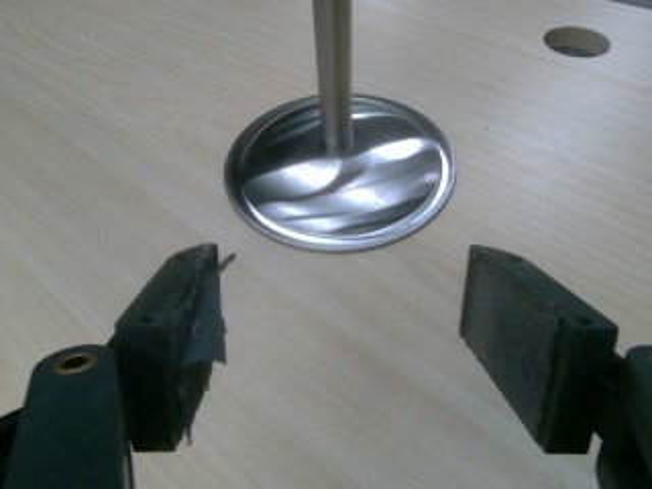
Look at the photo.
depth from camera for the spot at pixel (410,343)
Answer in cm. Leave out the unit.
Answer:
21.4
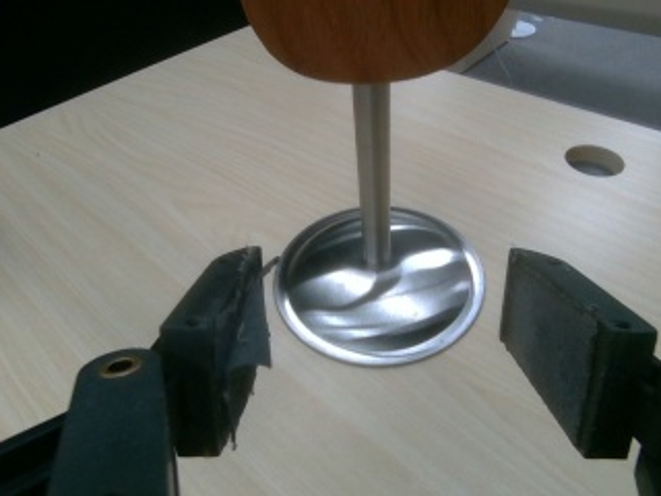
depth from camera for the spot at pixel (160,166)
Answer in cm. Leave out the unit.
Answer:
43.3
